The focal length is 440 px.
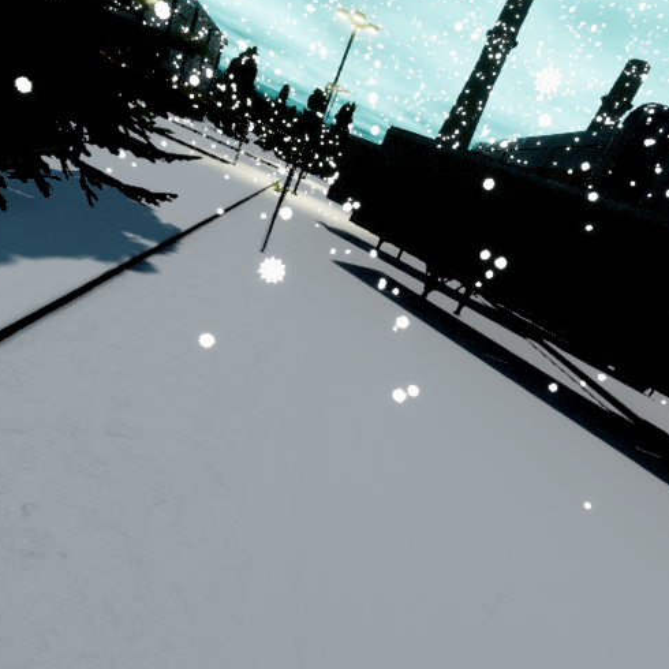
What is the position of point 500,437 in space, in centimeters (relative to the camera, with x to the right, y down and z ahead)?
(253, 158, 667)

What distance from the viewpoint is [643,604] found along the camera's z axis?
172 inches

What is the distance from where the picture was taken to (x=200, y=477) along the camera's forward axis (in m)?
3.31

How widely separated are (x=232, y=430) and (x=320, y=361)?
2.63m

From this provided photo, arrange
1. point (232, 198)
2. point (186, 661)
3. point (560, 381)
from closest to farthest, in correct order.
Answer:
point (186, 661) < point (560, 381) < point (232, 198)

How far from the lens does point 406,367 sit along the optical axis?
305 inches

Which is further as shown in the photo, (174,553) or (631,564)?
(631,564)

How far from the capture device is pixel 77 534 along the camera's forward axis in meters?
2.52

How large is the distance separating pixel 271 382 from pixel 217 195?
1097 cm

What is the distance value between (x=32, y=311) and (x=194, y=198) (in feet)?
29.9

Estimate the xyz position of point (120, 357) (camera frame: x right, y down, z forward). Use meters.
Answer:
(-2.10, 0.22, 4.26)

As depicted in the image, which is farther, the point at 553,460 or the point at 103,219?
the point at 103,219

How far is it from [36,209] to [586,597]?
332 inches

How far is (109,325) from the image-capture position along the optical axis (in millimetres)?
4711

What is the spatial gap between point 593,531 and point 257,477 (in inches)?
167

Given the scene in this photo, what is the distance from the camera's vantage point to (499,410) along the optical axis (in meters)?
7.75

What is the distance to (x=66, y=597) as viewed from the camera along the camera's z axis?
219 centimetres

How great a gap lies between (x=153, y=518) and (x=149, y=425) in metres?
0.93

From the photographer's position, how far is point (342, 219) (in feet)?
90.0

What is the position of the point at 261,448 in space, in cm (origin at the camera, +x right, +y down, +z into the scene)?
(-68, 107, 405)

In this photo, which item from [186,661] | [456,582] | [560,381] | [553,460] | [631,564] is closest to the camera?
[186,661]

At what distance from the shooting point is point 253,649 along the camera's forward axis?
2.45 m

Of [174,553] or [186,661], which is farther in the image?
[174,553]
